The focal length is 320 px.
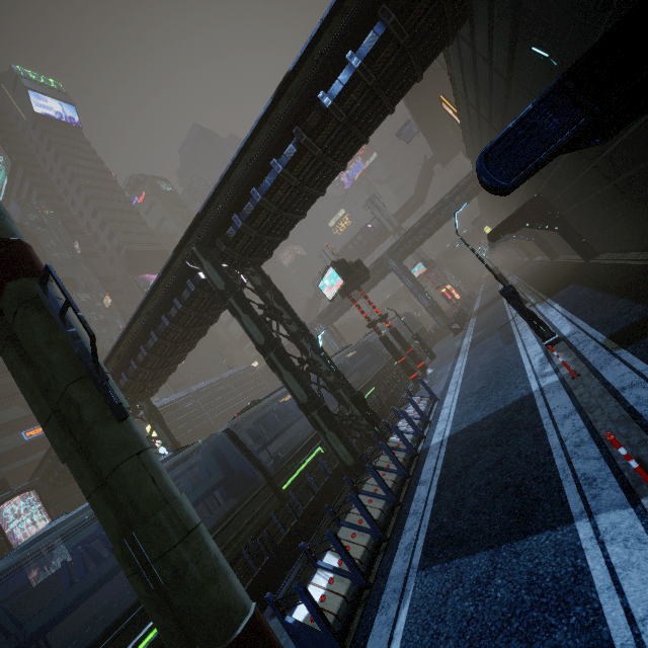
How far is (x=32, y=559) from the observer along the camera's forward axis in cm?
2369

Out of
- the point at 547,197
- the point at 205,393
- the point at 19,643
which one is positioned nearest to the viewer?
the point at 19,643

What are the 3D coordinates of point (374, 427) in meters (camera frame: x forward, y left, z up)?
(14.39, -2.23, -4.61)

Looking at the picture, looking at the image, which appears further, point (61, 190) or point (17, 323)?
point (61, 190)

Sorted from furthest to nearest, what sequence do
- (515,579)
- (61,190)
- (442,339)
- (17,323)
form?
(61,190) > (442,339) > (17,323) > (515,579)

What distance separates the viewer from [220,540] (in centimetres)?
1008

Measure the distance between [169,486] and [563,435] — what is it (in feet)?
25.4

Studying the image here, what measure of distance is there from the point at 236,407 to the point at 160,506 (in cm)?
4012

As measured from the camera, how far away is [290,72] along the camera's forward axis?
403 inches

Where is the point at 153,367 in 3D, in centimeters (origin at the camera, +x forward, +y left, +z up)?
(1820, 959, -242)

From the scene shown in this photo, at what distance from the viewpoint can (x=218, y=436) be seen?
1299 centimetres

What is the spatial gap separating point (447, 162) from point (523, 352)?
59808mm

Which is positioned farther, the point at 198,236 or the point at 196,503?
the point at 198,236

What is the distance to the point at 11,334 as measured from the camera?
7102 mm

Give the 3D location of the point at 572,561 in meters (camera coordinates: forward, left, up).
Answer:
(4.08, -3.13, -2.99)

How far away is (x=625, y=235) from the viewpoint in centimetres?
1412

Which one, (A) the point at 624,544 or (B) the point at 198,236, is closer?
(A) the point at 624,544

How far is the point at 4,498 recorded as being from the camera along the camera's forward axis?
80.2 feet

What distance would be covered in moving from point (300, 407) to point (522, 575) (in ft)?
31.7

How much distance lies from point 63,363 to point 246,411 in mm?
9580

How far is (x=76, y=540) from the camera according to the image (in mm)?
26000

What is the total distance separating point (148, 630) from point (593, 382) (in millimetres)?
11929

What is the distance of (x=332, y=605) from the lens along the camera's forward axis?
234 inches
